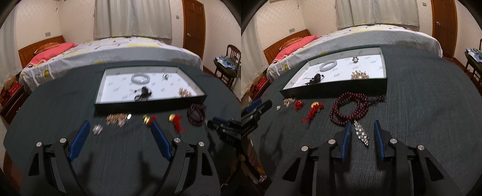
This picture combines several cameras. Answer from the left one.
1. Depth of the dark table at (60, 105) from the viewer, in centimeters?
I'd estimate 25.4 centimeters.
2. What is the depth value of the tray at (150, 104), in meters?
About 0.202 meters from the camera.
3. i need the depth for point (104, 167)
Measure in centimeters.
The depth is 12.3 centimeters.
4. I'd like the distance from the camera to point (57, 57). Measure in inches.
Estimated at 30.3 inches.
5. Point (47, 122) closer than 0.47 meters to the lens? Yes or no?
yes
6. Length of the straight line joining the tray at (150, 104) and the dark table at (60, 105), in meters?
The distance is about 0.268 meters.
